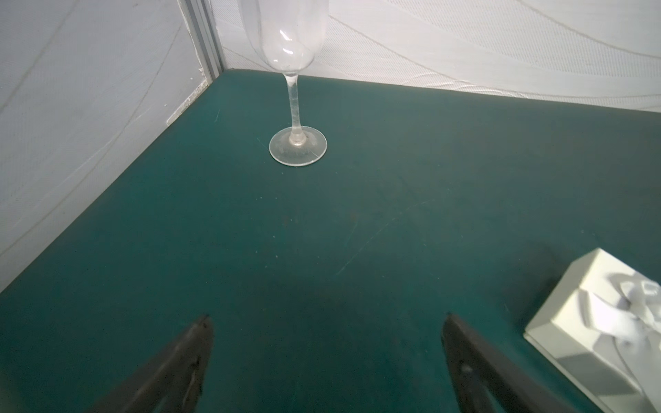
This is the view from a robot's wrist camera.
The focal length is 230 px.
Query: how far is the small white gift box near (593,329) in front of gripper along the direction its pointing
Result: 0.9 in
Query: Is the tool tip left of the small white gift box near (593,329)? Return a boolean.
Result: True
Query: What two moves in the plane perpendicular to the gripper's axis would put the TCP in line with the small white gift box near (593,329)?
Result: Right 5.8 in, down 1.2 in
